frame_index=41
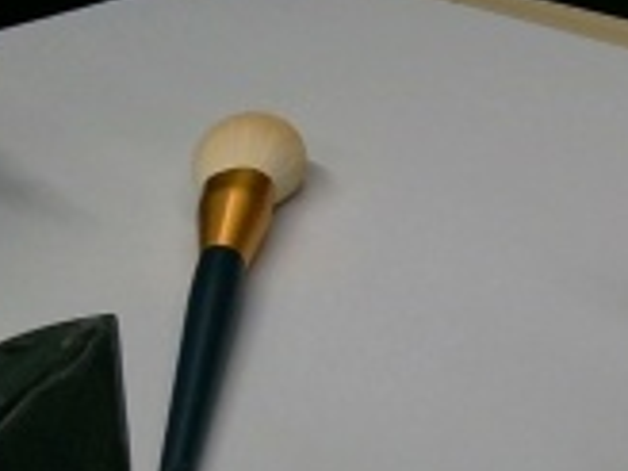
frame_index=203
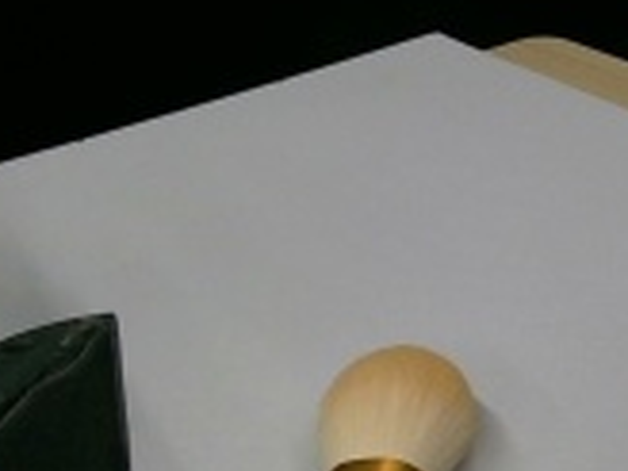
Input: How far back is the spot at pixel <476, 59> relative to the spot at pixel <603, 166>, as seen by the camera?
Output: Behind the spot at pixel <603, 166>, at a greater camera distance, sits the spot at pixel <476, 59>, by 136mm.
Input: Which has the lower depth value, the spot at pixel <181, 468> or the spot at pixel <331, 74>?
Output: Comparing how far the spot at pixel <181, 468> and the spot at pixel <331, 74> are from the camera, the nearer is the spot at pixel <181, 468>.
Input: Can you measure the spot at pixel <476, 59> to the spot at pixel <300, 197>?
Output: The distance from the spot at pixel <476, 59> to the spot at pixel <300, 197> is 189mm.
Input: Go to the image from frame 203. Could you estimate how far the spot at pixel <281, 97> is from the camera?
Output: Along the camera's viewing axis, the spot at pixel <281, 97> is 511mm out.
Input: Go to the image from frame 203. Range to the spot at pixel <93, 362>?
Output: The z-distance from the camera to the spot at pixel <93, 362> is 76mm.
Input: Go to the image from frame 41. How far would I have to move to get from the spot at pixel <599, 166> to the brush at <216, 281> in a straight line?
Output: The direct distance between the spot at pixel <599, 166> and the brush at <216, 281> works out to 174mm.
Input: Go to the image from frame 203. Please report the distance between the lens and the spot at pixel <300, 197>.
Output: Measured from the camera, the spot at pixel <300, 197> is 402mm away.
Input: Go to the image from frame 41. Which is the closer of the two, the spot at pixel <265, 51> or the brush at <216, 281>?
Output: Weighing the spot at pixel <265, 51> against the brush at <216, 281> for camera distance, the nearer is the brush at <216, 281>.
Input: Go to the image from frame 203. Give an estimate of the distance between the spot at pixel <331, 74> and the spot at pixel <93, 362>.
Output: The straight-line distance between the spot at pixel <331, 74> and the spot at pixel <93, 362> is 473mm.
